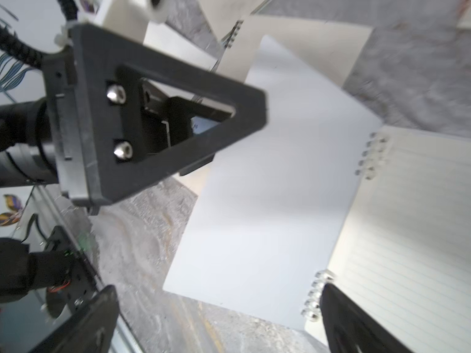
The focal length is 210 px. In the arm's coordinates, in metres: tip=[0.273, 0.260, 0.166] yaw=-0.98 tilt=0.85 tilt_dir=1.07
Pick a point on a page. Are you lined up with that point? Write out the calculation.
Page: pixel (427, 260)
Spot straight below the gripper: (272, 272)
Error right in the picture ≈ 0.120 m
Error up in the picture ≈ 0.010 m
Picture right, in the arm's axes = (cos(yaw), sin(yaw)) = (cos(-0.98), sin(-0.98)) = (0.557, -0.830)
Picture up, in the arm's axes = (-sin(yaw), cos(yaw)) = (0.830, 0.557)
Move = error right * picture right + error up * picture up = 0.120 * (0.557, -0.830) + 0.010 * (0.830, 0.557) = (0.075, -0.094) m
New position = tip + move = (0.273, 0.260) + (0.075, -0.094) = (0.348, 0.166) m
Distance to move = sqrt(0.075^2 + (-0.094)^2) = 0.120 m
Lined up (within 0.02 m)? 0.120 >= 0.02, so no
